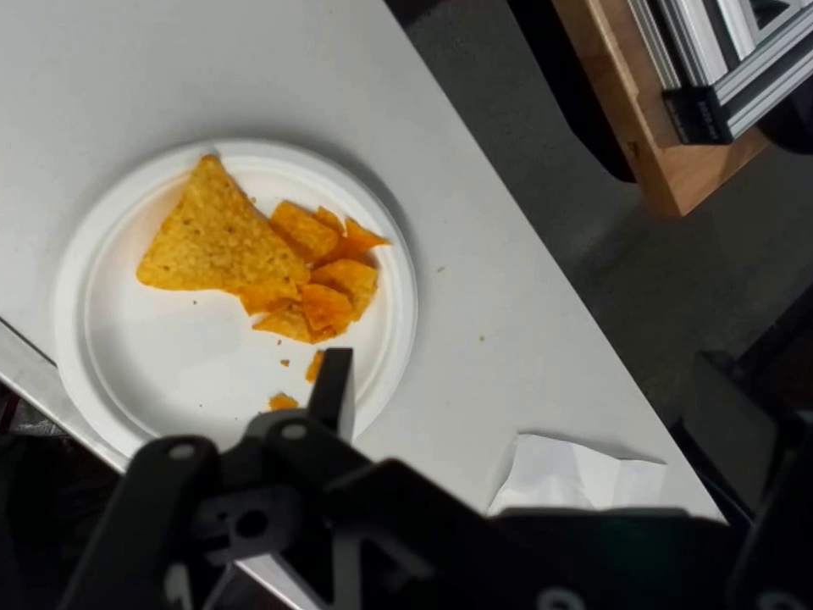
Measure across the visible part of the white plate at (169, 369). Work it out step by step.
Actual size ≈ 15.0 cm
Opposite edges: (52, 312), (413, 274)
Size in the image = √((413 - 52)² + (312 - 274)²) = 363 px
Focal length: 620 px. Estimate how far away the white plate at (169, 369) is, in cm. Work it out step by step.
Depth = focal length × actual size / size in the image = 620 × 15.0 / 363 = 25.6 cm
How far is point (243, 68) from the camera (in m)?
0.252
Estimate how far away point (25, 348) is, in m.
0.248
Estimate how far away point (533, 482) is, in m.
0.349
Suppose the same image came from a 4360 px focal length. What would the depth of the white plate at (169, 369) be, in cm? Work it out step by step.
Depth = focal length × actual size / size in the image = 4360 × 15.0 / 363 = 180.2 cm
